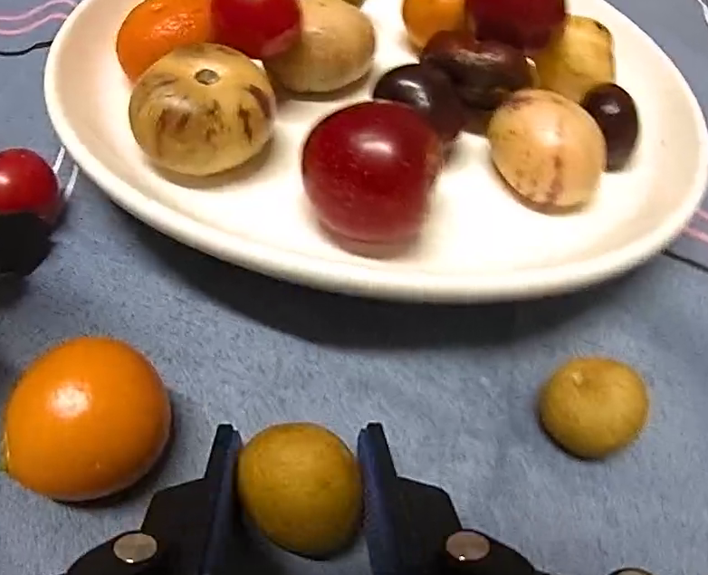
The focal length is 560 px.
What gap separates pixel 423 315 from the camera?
0.15 meters

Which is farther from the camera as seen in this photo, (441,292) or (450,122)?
(450,122)

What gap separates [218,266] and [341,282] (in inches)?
2.10

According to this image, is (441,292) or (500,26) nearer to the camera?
(441,292)

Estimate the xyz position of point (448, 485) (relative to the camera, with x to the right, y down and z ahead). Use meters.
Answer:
(0.023, 0.047, 0.125)

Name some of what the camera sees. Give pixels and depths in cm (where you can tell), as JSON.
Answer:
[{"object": "plate", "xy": [492, 273]}, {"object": "orange fruit", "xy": [87, 419], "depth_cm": 9.6}, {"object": "small yellow-brown round fruit", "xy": [300, 487], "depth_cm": 10.0}]

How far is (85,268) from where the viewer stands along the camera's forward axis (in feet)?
0.50

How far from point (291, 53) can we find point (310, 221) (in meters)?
0.07

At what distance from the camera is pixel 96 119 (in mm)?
164

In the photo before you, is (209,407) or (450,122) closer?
(209,407)

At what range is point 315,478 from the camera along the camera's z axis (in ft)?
0.33

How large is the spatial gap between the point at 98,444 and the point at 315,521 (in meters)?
0.04

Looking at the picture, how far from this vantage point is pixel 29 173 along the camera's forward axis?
0.14 meters

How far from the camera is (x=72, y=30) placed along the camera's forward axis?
0.18 metres

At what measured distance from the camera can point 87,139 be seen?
14.4 centimetres

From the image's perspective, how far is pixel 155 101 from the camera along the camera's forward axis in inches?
5.75

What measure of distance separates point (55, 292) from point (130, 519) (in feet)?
0.24

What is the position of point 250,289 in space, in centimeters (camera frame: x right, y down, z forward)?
(-2.9, 0.0, 15.3)
